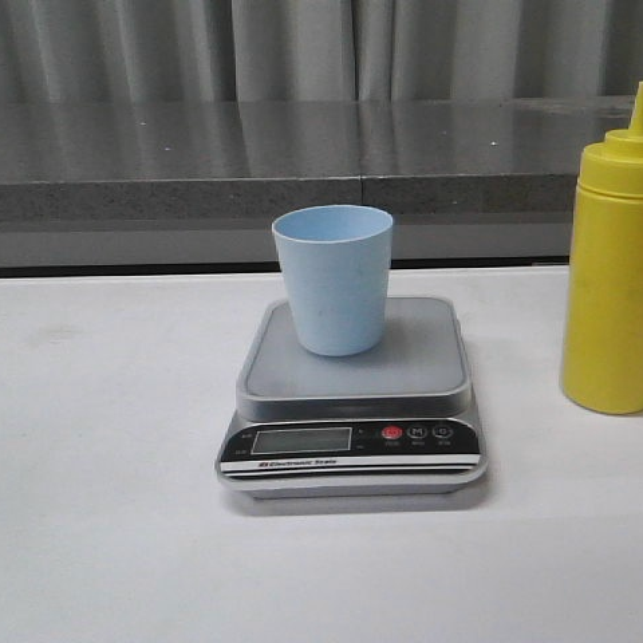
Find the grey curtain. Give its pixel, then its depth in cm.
(154, 50), 120.2 cm
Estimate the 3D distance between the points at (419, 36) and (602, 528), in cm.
104.6
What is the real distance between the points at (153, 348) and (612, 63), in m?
1.042
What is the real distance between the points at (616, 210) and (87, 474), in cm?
33.8
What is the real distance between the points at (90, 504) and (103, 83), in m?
1.137
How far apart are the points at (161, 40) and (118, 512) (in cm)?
110.8
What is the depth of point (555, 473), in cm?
37.5
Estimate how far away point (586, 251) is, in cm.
39.3
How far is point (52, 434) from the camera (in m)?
0.415
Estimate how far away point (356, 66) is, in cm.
119.5
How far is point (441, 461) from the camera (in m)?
0.352
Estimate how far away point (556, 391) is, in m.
0.448
